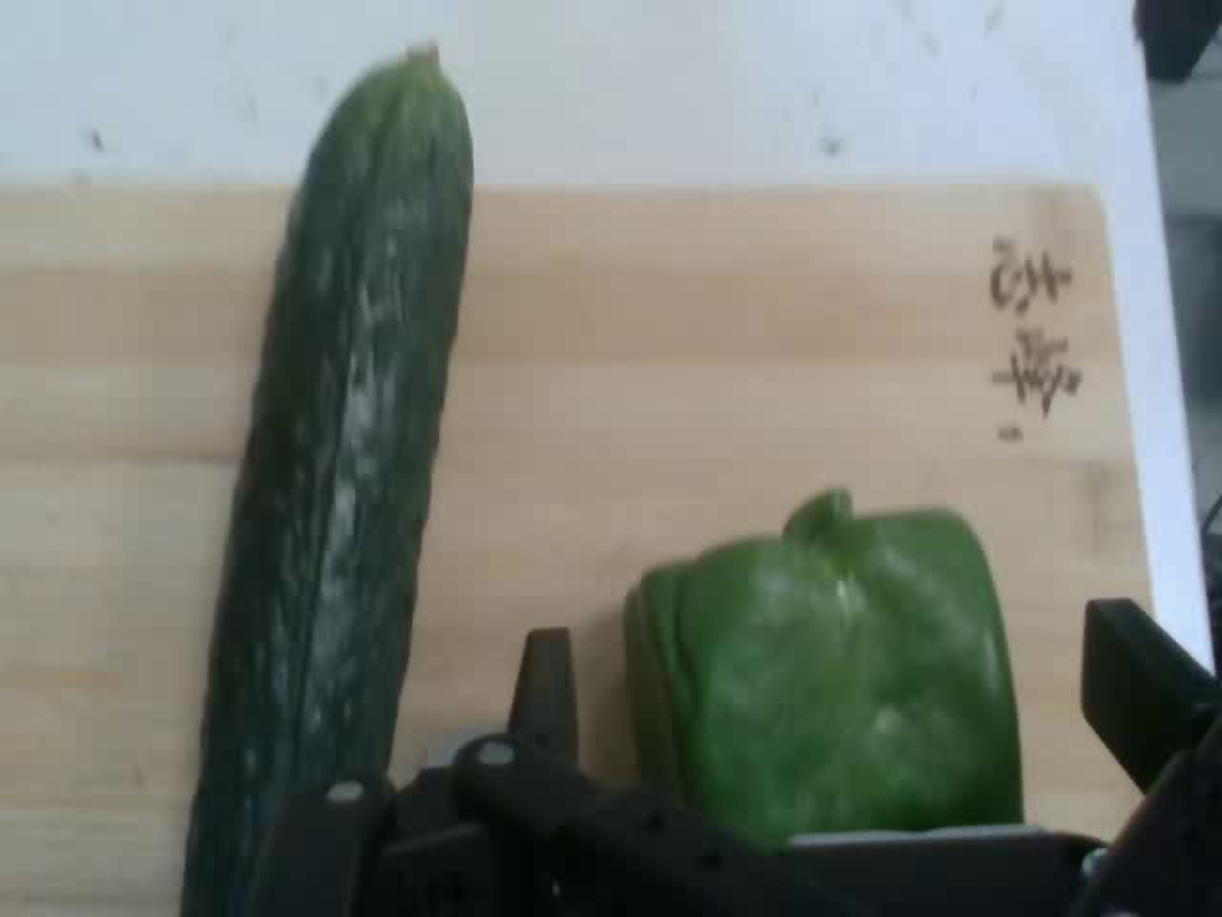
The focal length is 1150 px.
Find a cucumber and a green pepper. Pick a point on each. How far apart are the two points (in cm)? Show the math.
Cucumber: at (312, 631), depth ≈ 21.9 cm
Green pepper: at (821, 686), depth ≈ 20.3 cm
Gap in the image plane ≈ 9.4 cm
Depth gap = 21.9 - 20.3 = 1.6 cm
Distance = √(gap in the image plane² + depth gap²) = √(9.4² + 1.6²) = 9.5 cm
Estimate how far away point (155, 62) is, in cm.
31.9
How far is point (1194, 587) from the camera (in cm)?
28.0
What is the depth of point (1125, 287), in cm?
30.1
